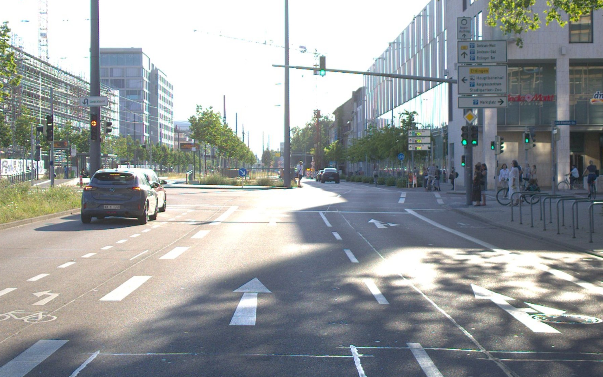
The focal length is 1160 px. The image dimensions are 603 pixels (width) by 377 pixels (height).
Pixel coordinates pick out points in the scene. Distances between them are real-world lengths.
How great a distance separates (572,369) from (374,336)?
7.09 ft

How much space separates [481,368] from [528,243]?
1740 cm

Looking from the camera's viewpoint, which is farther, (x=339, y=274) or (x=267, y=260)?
(x=267, y=260)

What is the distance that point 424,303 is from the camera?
13.8 m

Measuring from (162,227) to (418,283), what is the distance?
13.9m

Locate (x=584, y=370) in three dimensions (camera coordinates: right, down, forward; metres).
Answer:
(2.26, 1.44, 9.30)

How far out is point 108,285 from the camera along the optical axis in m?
15.2

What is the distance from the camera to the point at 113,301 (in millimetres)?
13420

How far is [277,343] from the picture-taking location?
10415 millimetres

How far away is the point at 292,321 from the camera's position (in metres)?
11.9

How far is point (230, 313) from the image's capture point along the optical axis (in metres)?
12.4

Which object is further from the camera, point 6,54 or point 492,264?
point 6,54

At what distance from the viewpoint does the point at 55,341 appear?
403 inches

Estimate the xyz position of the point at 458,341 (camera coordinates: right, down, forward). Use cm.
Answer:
(144, 139, 1063)

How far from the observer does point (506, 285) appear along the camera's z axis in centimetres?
1649

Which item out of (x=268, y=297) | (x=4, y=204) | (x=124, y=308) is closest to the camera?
(x=124, y=308)

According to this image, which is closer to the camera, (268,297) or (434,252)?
(268,297)

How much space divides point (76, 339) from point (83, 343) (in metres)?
0.19

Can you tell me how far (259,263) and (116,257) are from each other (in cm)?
267

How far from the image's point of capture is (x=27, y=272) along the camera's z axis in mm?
16581

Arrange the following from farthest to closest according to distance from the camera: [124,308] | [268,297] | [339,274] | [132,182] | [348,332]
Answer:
[132,182] → [339,274] → [268,297] → [124,308] → [348,332]

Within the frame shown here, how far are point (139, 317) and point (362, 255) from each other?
9.64 metres

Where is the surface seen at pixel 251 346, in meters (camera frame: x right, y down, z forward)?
(-0.43, 1.36, 10.05)
